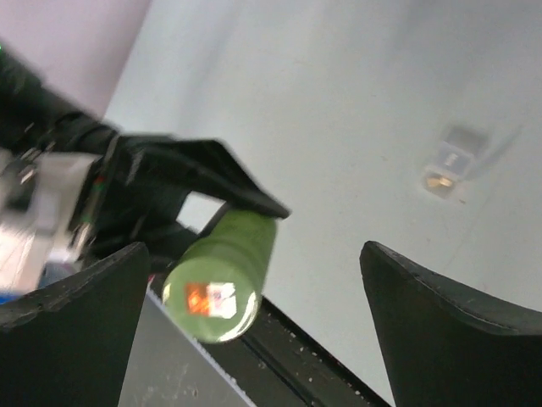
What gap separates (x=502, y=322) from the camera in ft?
0.23

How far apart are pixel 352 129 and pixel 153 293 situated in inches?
16.69

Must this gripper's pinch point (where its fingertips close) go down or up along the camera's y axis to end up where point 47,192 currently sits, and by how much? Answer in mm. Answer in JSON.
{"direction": "up", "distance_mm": 23}

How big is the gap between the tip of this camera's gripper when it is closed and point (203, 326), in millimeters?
62

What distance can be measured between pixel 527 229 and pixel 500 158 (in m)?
0.08

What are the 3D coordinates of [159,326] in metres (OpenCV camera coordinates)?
(-0.190, 0.208, 0.610)

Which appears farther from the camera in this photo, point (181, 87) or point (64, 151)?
point (181, 87)

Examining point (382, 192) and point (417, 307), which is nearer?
point (417, 307)

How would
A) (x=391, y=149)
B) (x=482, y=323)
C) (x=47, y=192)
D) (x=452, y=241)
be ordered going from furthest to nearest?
(x=391, y=149) → (x=452, y=241) → (x=47, y=192) → (x=482, y=323)

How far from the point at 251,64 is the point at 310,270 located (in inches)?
12.72

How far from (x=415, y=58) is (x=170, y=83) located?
16.15 inches

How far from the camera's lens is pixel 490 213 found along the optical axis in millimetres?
391

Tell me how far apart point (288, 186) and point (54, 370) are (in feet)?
1.46

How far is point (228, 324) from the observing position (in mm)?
180

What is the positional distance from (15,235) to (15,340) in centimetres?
10.7

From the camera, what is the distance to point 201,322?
0.598 ft

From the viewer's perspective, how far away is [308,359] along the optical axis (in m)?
0.47

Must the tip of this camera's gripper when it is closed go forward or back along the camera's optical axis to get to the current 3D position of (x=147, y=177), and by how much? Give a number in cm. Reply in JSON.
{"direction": "forward", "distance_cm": 4.9}

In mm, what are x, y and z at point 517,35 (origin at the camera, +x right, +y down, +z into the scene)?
(260, -177, 392)

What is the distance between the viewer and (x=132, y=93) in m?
0.70

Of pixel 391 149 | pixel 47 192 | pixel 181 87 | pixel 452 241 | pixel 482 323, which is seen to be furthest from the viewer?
pixel 181 87

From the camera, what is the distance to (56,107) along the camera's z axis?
234 millimetres

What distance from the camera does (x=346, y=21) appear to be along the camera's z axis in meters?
0.49

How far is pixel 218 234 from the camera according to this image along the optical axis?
19.9 centimetres

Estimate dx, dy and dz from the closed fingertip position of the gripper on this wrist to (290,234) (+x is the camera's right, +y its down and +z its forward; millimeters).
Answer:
(34, 25, 356)

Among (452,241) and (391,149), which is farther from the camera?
(391,149)

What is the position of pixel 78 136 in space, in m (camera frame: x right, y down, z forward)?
(-0.124, -0.043, 0.228)
